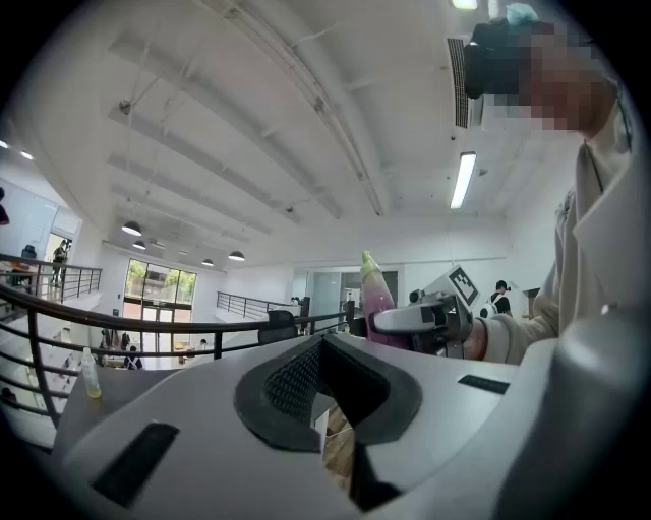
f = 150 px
[INFO] 3D distance between the spot at (288, 142) and the spot at (212, 214): 3.84 metres
[INFO] the spot at (317, 274) camera depth: 6.32 metres
[INFO] measured depth of the spot at (215, 186): 3.35 metres
[INFO] range to the spot at (212, 214): 4.41 metres
